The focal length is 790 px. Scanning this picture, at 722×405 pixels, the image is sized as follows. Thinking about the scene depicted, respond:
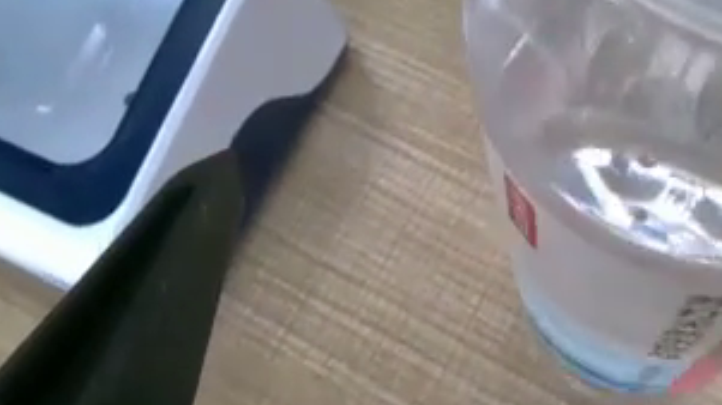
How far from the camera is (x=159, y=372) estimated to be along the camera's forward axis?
9.5 centimetres

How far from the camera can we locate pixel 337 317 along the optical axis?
0.760ft

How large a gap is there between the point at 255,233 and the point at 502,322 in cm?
8.0

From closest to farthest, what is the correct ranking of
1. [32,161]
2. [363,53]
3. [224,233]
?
1. [224,233]
2. [32,161]
3. [363,53]

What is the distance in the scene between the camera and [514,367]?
0.215 metres

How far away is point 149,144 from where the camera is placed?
19.3cm

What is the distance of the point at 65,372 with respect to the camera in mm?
88

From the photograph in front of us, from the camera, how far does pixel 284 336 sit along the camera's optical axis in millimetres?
233

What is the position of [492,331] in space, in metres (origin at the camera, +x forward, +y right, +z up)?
(0.219, 0.037, -0.037)

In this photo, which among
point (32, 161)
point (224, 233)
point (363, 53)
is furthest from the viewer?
point (363, 53)

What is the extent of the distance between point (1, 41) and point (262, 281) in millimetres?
92

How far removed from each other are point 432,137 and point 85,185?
99 millimetres

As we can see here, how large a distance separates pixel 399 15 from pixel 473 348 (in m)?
0.112

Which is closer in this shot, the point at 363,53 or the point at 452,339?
the point at 452,339

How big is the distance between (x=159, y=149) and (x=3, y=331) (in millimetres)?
101

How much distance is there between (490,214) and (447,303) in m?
0.029

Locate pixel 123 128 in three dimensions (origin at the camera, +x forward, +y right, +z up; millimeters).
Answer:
(196, -55, 18)

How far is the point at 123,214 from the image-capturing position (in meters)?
0.191

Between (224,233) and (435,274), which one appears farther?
(435,274)

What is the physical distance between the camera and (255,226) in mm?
246

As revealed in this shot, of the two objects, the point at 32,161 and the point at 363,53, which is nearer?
the point at 32,161

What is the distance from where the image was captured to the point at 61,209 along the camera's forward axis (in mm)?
196

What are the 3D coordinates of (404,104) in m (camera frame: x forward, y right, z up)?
(0.248, 0.014, 0.031)
